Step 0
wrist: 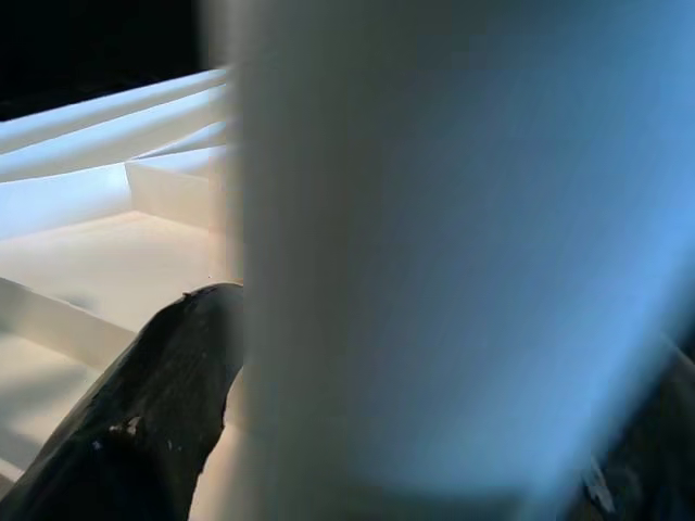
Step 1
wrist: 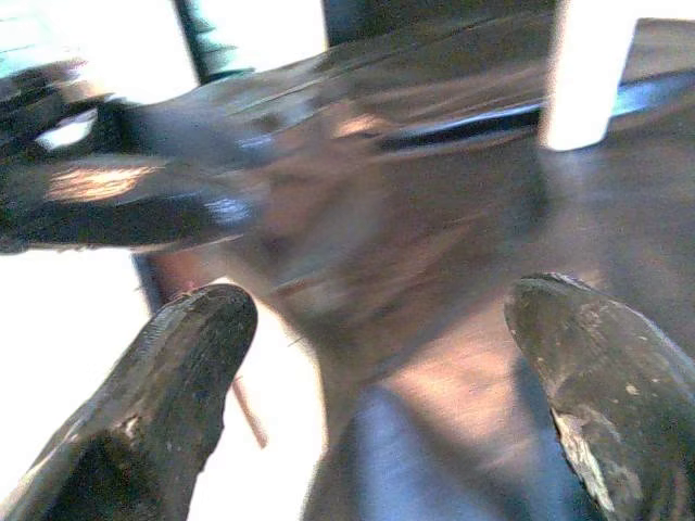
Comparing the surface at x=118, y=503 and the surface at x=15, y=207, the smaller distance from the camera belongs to the surface at x=118, y=503.
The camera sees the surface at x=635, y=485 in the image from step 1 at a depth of 63 mm.
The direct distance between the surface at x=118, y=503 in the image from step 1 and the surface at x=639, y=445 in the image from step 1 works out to 72 mm.
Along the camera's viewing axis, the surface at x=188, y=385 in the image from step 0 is 69 mm out.
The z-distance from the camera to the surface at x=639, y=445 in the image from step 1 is 62 mm.
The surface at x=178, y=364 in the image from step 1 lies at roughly 67 mm from the camera.
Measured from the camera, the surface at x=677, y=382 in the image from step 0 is 62 mm away.
